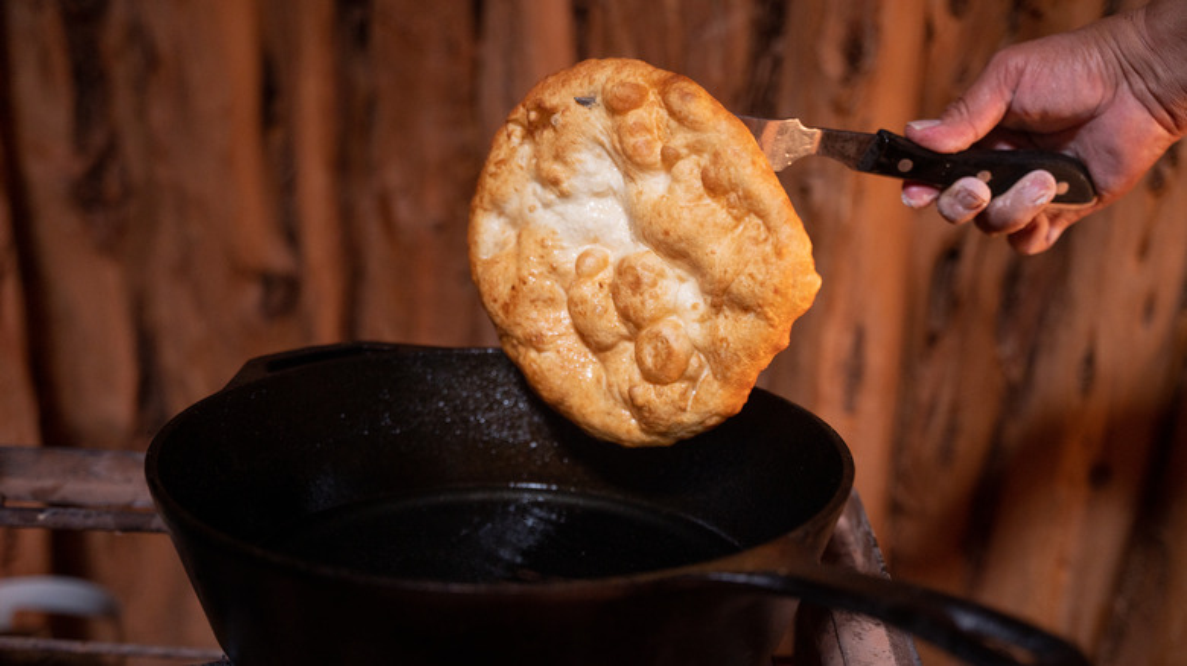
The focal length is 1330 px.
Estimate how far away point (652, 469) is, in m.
0.650
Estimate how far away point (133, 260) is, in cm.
83.7
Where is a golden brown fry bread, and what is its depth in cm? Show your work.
Pixel: (636, 251)
Edge pixels: (572, 69), (697, 431)
Span in pixels = √((697 − 572)² + (431 − 69)²) = 383 px
True span ≈ 16.0 cm
Distance = focal length × true span ÷ span in pixels = 1330 × 16.0 ÷ 383 = 55.6 cm
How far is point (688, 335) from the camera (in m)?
0.554
